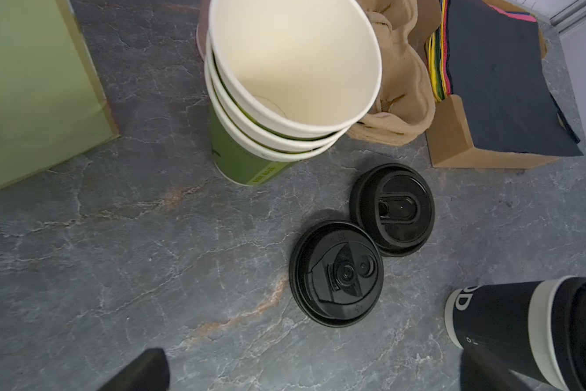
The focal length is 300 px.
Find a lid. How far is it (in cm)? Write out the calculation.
Position in the image: (335, 259)
Opposite edges: (300, 238), (371, 308)
Span in the image = √((371 − 300)² + (308 − 238)²) = 100 px
Real span ≈ 8.4 cm
Depth = focal length × real span / span in the image = 300 × 8.4 / 100 = 25.2 cm
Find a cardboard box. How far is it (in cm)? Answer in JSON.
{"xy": [453, 150], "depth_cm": 33.7}
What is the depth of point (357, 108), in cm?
15.2
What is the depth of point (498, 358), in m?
0.272
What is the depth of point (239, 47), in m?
0.169
